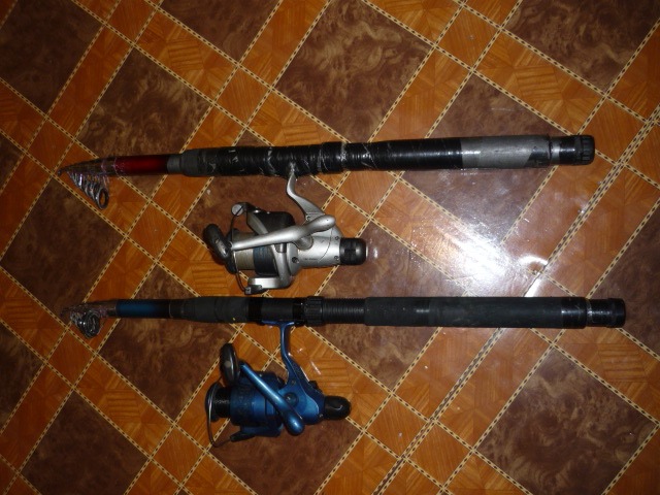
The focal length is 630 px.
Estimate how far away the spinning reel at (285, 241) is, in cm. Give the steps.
Endpoints: (203, 231), (367, 251)
True size ≈ 15.8 cm
Size in pixels = sqrt((367 - 203)^2 + (251 - 231)^2) = 165 px
Depth = focal length * true size / size in pixels = 630 * 15.8 / 165 = 60.3 cm
